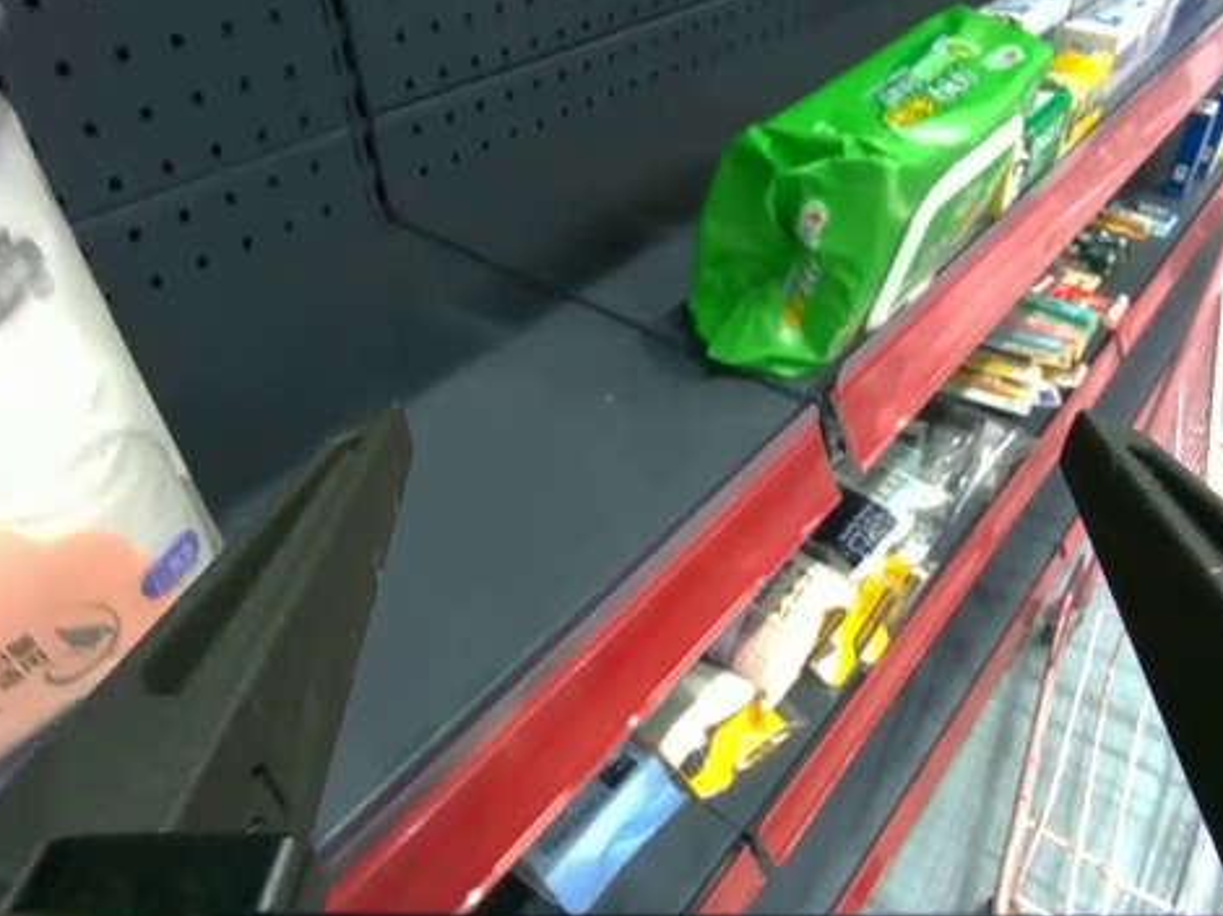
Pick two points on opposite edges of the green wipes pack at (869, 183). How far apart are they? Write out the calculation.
Actual size ≈ 19.9 cm
Edge pixels: (693, 316), (1049, 49)
Size in the image = sqrt((1049 - 693)^2 + (316 - 49)^2) = 445 px
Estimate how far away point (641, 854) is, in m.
0.63
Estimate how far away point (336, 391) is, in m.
0.39
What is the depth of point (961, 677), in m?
1.22
